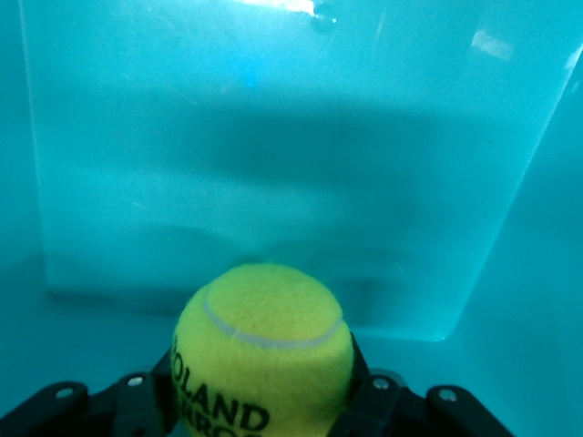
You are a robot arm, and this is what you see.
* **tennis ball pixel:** x=264, y=351
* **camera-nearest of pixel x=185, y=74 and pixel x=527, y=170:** Pixel x=185, y=74.
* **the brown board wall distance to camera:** Not visible.
